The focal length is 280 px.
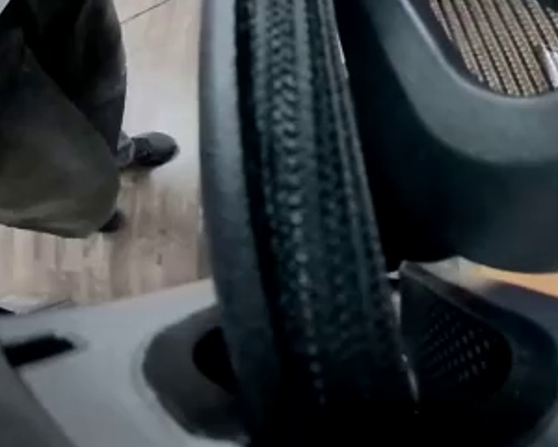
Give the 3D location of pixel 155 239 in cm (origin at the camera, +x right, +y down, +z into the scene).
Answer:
(-41.7, 6.6, 99.4)

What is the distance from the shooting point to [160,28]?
0.996 meters

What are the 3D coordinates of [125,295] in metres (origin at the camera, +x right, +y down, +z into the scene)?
(-0.513, 0.257, 0.972)

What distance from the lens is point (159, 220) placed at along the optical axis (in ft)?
3.271

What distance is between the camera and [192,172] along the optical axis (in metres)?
1.021

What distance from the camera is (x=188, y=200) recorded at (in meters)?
1.014

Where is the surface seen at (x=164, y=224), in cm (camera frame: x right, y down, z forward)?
(-38.9, 1.5, 100.0)

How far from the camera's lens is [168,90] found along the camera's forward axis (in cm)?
100.7

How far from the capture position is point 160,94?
100.3cm

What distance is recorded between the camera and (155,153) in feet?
3.145

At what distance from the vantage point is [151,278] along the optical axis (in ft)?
3.239

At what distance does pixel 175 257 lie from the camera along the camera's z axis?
3.284 feet
